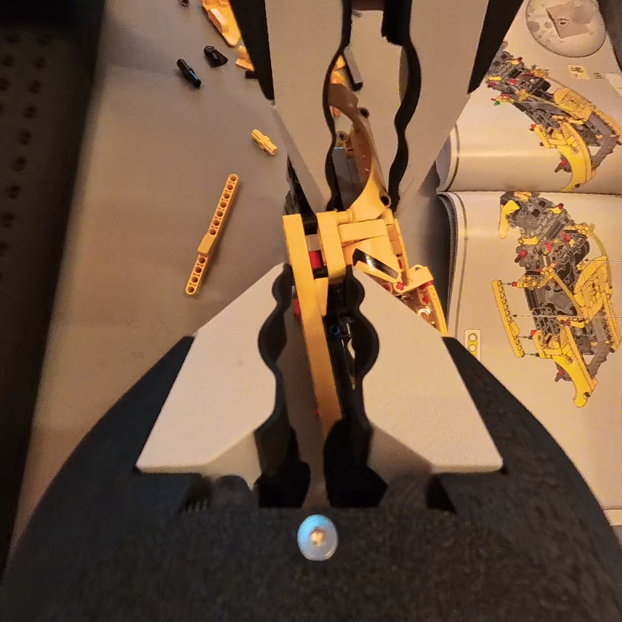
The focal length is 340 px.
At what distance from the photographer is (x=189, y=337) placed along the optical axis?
0.10 metres

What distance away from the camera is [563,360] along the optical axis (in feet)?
0.87

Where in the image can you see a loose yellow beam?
[213,233]

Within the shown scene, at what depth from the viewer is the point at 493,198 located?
0.26 meters

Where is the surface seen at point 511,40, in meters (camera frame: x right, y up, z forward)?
(0.195, 0.262, 0.316)

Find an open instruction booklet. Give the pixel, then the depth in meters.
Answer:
[553, 294], 0.261 meters

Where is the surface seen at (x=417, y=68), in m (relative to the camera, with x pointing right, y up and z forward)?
(0.039, 0.088, 0.120)

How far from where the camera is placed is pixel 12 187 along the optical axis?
0.811ft

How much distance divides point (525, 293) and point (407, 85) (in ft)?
0.65

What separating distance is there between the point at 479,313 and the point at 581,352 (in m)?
0.09

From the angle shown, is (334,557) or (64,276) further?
(64,276)

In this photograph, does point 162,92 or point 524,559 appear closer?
point 524,559

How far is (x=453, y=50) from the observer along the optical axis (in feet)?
0.37

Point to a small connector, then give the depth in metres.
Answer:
(264, 141), 0.279 metres

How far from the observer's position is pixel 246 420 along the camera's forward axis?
0.07m

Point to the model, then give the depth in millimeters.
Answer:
[339,241], 147 millimeters

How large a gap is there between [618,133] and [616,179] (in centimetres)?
3.6

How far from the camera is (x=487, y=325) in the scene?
10.31 inches

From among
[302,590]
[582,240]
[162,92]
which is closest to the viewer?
[302,590]

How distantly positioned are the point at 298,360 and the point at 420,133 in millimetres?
174

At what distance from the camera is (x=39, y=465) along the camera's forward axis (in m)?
0.24
